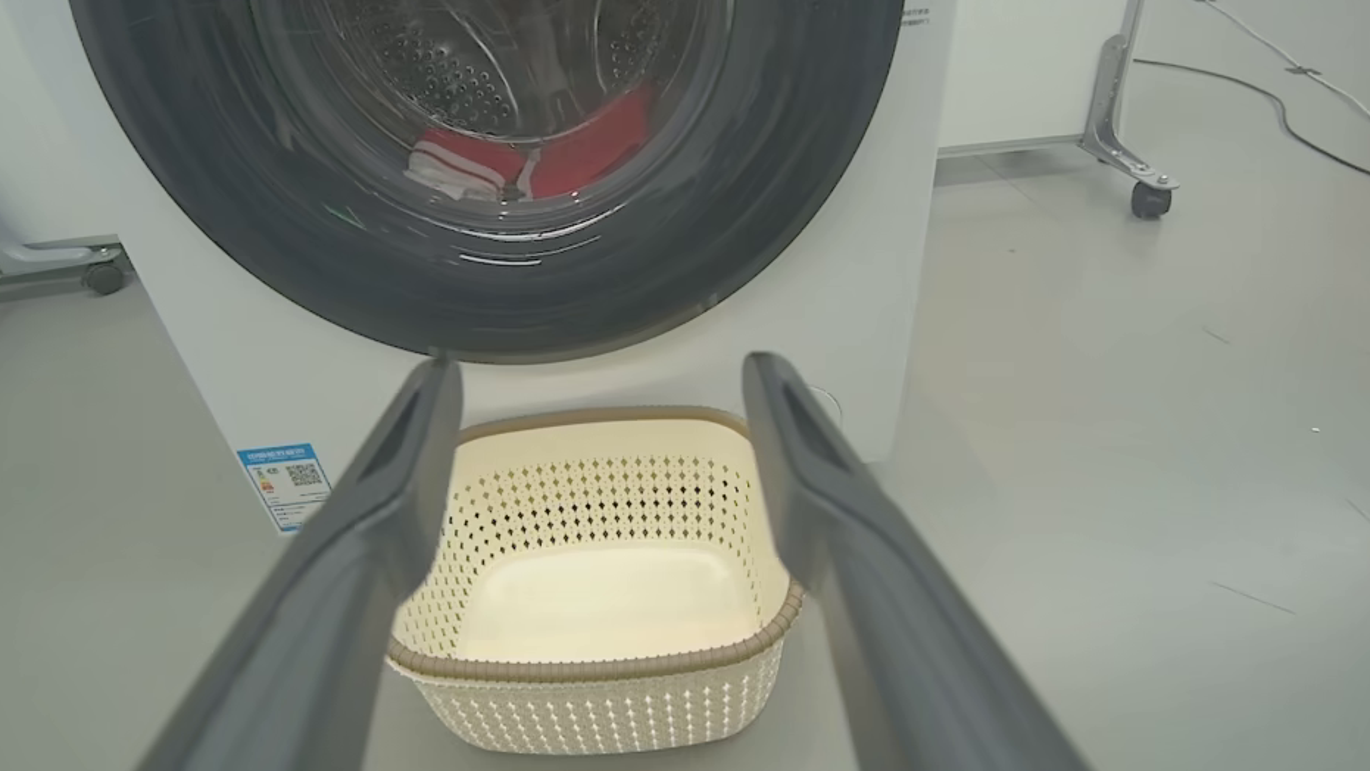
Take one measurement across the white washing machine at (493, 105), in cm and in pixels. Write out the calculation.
Real size ≈ 58.7 cm
Edges: (61, 105), (939, 105)
Apparent size = 939 - 61 = 878 px
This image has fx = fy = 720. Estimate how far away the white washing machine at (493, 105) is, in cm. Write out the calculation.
Depth = focal length · real size / apparent size = 720 · 58.7 / 878 = 48.1 cm
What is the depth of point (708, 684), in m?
0.437
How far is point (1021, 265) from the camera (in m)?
1.015
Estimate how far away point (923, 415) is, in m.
0.780
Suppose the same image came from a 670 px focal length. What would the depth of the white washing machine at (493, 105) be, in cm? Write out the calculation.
Depth = focal length · real size / apparent size = 670 · 58.7 / 878 = 44.8 cm
